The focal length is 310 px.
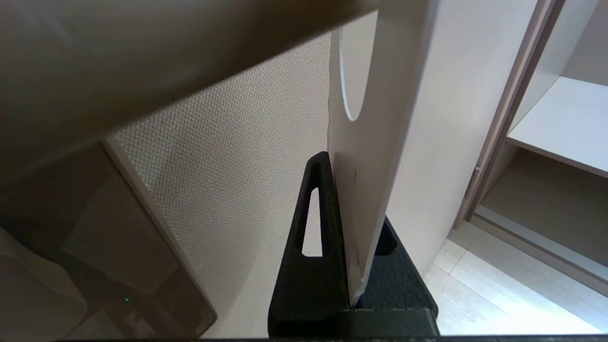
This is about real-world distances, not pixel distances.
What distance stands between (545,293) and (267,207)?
3.736 ft

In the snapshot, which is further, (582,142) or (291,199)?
(582,142)

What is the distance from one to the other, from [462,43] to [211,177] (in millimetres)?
458

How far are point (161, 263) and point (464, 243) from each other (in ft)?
3.946

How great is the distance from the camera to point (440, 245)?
1.109 metres

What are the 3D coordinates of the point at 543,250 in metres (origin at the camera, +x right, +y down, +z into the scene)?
(0.832, 0.276, 1.047)

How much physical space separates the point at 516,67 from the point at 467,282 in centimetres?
71.1

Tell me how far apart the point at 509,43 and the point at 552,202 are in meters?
0.828

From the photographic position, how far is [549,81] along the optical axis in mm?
1046

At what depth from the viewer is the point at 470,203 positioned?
1098mm

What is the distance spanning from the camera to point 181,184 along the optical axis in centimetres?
21.0

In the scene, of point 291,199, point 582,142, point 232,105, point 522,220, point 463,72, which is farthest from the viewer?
point 522,220

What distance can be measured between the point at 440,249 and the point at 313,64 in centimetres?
108.4

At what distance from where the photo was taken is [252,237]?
11.38 inches

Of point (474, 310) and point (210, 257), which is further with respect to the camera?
point (474, 310)

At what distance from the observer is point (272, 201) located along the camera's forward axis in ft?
0.947

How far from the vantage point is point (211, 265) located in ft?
0.863

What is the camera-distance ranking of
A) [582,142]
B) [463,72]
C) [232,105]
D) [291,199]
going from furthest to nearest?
[582,142], [463,72], [291,199], [232,105]

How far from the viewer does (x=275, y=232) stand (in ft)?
1.021

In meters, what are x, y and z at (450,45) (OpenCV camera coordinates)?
(0.218, -0.185, 0.452)

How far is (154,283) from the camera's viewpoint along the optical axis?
21.4cm

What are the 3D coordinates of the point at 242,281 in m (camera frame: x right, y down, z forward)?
(-0.061, 0.110, 0.304)

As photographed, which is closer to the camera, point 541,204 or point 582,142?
point 582,142
